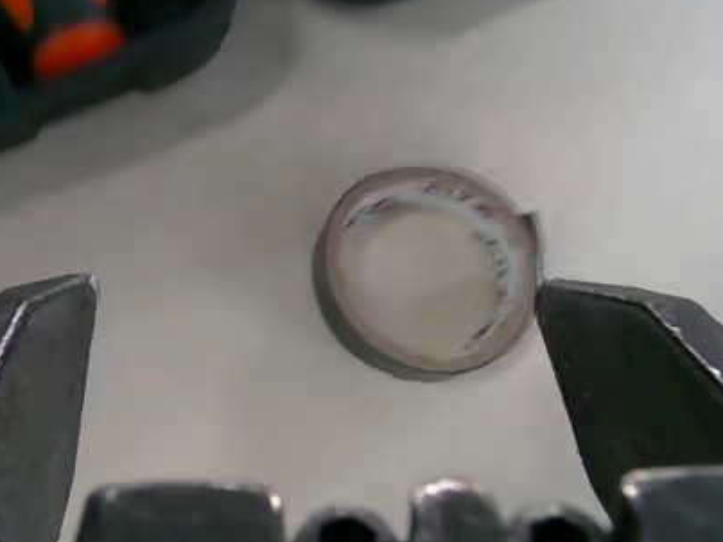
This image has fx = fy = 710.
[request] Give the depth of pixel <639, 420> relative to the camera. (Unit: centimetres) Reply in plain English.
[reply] Pixel <639, 420> appears at a camera distance of 8.3 centimetres.
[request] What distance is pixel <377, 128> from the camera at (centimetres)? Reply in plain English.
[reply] Pixel <377, 128> sits 17.6 centimetres from the camera.
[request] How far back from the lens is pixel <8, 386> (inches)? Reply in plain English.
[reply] Pixel <8, 386> sits 2.6 inches from the camera.
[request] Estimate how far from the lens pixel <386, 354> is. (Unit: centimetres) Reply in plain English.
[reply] The distance from the camera to pixel <386, 354> is 16.0 centimetres.
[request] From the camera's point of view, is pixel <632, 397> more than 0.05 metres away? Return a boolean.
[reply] True
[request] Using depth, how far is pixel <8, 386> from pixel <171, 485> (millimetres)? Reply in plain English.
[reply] A straight line from pixel <8, 386> to pixel <171, 485> would be 25 millimetres long.
